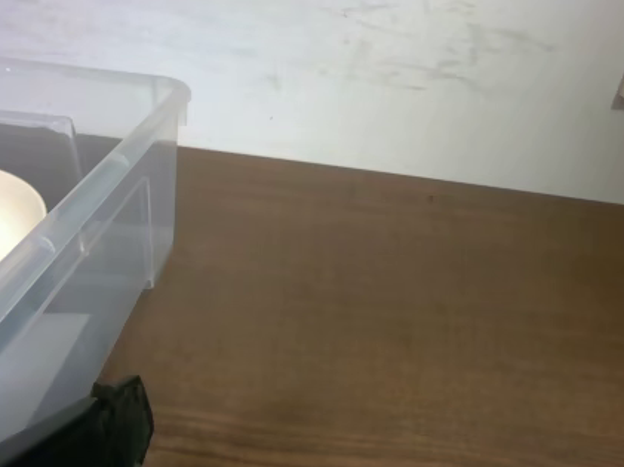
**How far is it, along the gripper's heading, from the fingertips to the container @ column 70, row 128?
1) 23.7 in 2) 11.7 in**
2

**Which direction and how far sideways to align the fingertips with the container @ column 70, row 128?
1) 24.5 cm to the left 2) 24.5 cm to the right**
1

